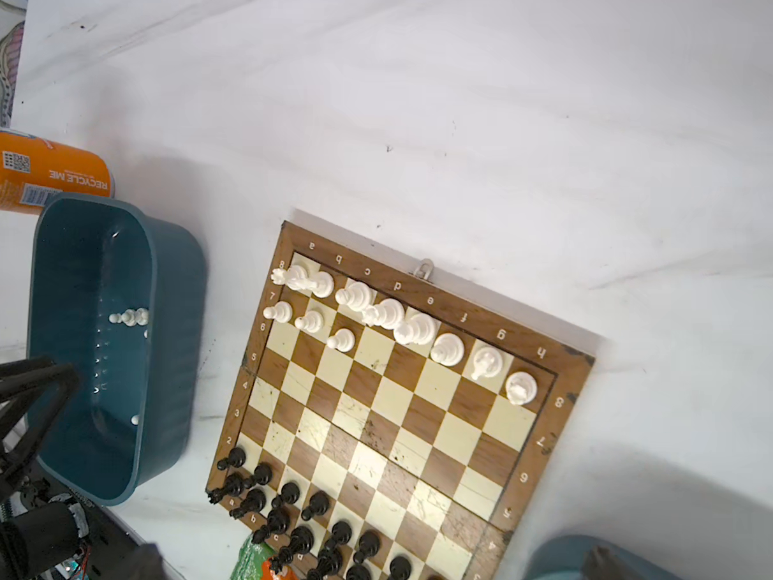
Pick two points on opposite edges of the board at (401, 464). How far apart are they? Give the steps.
True span ≈ 24.0 cm
Edges: (233, 388), (520, 519)
Span in pixels = √((520 − 233)² + (519 − 388)²) = 315 px
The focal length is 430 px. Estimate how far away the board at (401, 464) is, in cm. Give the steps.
Depth = focal length × true span / span in pixels = 430 × 24.0 / 315 = 32.8 cm
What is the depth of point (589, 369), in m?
0.252
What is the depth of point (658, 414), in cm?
25.2
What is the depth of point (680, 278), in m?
0.245
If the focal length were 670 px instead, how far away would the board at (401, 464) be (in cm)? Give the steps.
Depth = focal length × true span / span in pixels = 670 × 24.0 / 315 = 51.0 cm
